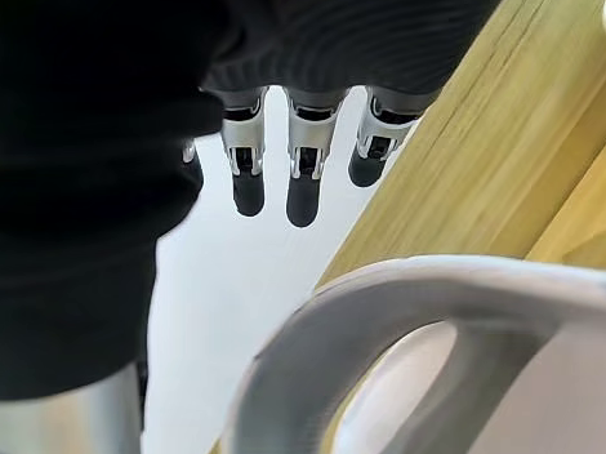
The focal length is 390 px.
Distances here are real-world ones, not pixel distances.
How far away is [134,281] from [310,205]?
114 mm

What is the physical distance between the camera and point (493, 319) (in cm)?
8.9

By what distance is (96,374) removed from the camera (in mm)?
56

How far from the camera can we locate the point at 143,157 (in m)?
0.052

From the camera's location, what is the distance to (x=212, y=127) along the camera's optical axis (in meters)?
0.061

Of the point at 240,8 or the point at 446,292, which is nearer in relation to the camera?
the point at 240,8

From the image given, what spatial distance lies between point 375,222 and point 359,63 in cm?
15.3

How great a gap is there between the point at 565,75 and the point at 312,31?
0.191 meters

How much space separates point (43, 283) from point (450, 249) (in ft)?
0.634

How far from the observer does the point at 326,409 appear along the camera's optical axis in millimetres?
102

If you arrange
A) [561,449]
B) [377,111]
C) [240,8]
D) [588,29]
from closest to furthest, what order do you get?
[240,8], [561,449], [377,111], [588,29]

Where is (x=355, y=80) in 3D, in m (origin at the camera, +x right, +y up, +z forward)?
(0.010, 0.028, 0.076)

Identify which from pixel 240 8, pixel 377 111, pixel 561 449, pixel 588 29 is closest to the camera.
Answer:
pixel 240 8

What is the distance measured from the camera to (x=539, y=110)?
199 millimetres

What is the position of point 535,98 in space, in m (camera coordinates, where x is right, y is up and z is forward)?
(0.113, 0.063, 0.200)

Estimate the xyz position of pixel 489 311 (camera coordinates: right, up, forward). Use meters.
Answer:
(0.039, -0.018, 0.086)

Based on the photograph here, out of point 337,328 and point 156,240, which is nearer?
point 156,240

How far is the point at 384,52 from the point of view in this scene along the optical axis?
0.064 m

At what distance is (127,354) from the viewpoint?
6.0 cm

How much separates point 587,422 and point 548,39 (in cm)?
18.8

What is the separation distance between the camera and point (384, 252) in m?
0.214

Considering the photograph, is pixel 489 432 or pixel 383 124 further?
pixel 383 124

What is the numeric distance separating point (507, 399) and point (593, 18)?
0.196 meters
